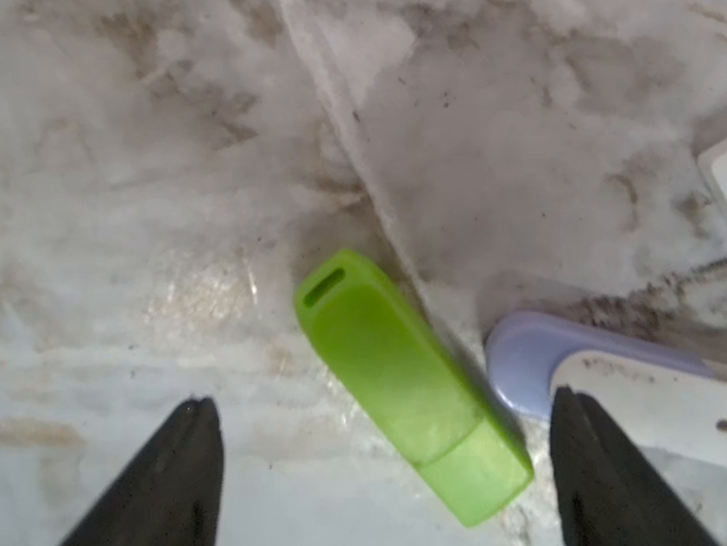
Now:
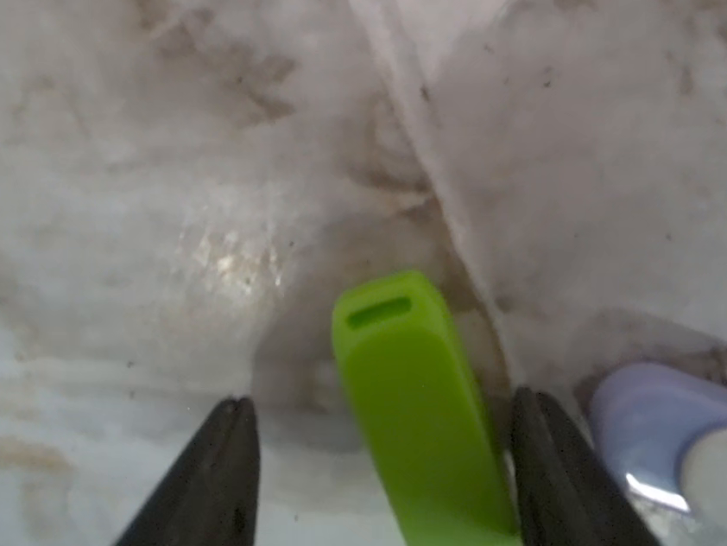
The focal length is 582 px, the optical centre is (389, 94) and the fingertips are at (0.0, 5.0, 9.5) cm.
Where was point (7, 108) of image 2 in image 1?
[28, 144]
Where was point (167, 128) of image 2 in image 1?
[157, 153]
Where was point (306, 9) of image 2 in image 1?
[263, 56]
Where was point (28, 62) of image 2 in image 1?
[46, 107]
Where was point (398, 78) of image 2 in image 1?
[335, 105]
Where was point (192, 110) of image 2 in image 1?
[177, 138]
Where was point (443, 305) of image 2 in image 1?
[376, 277]
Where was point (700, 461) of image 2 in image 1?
[566, 379]
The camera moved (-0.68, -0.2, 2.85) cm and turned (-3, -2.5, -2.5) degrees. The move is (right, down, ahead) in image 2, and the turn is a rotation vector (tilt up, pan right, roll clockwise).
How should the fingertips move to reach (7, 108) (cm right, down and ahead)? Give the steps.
Same point in image 1: (28, 144)
Lens distortion: small
Without the rotation = (28, 144) rotated by (3, 2.5, 2.5) degrees = (62, 98)
Parallax in x = 62 - 7 = 55 px
Pixels from centre = 62 - 389 = -327 px
Depth = (focal length * move right - pixels from centre * move ahead) / parallax = (582 * (-0.68) - (-327) * 2.85) / 55 = (-395.76 - (-931.95)) / 55 = 536.19 / 55 = 9.7 cm
Right of the camera = (x - centre x) * depth / focal length = (7 - 389) * 9.7 / 582 = -6.4 cm
Down from the camera = (y - centre y) * depth / focal length = (108 - 94) * 9.7 / 582 = 0.2 cm
From the fingertips = (right, down, depth) - fingertips = (-6.4, 0.2, 9.7) - (0.0, 5.0, 9.5) = (-6.4, -4.8, 0.2) cm
Between the fingers? no
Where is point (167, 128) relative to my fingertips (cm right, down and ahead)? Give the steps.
Same point in image 1: (157, 153)
Lens distortion: small, but non-square pixels can throw off triangulation
Estimated depth ≈ 9.3 cm
Right of the camera = (x - centre x) * depth / focal length = (167 - 389) * 9.3 / 582 = -3.5 cm
Down from the camera = (y - centre y) * depth / focal length = (128 - 94) * 9.3 / 582 = 0.5 cm
From the fingertips = (right, down, depth) - fingertips = (-3.5, 0.5, 9.3) - (0.0, 5.0, 9.5) = (-3.5, -4.5, -0.2) cm
Between the fingers? no
